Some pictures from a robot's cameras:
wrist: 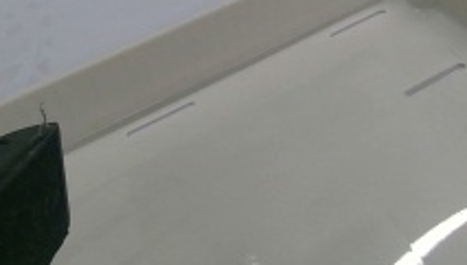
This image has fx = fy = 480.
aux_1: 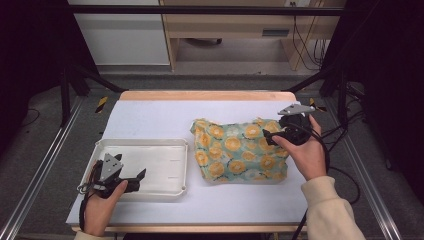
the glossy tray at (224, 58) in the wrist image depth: 236 millimetres
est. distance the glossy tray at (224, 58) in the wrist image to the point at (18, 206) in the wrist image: 170 millimetres
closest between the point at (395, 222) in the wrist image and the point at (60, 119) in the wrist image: the point at (395, 222) in the wrist image
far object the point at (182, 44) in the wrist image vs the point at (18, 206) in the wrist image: the point at (182, 44) in the wrist image
